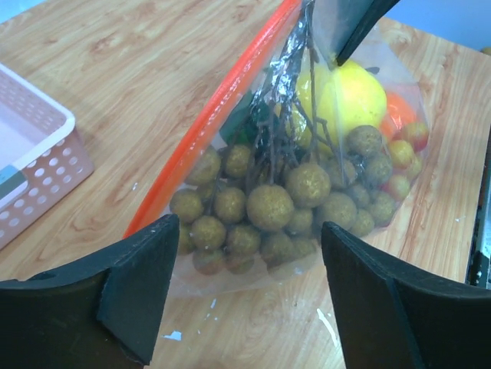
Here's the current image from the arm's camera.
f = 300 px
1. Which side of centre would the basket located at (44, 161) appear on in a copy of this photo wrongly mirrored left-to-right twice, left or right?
left
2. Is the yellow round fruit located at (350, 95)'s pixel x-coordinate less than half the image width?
no
